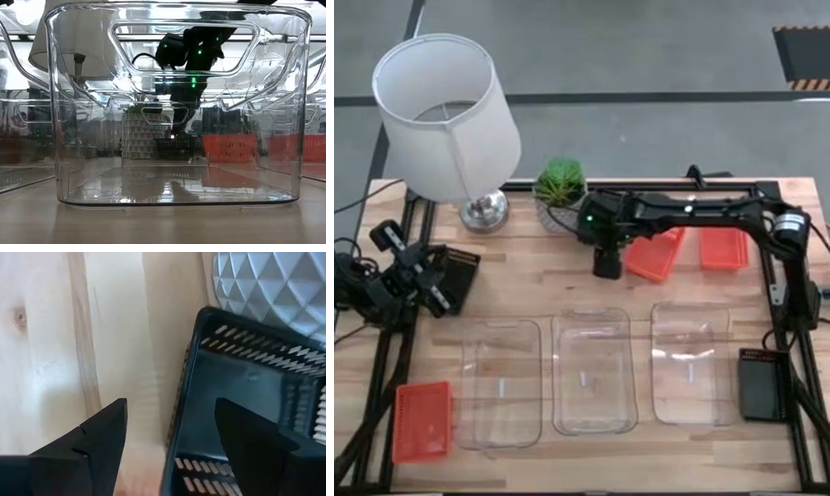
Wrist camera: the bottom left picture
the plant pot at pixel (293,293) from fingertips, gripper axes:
right: 6.2 centimetres, up: 5.5 centimetres, forward: 2.9 centimetres
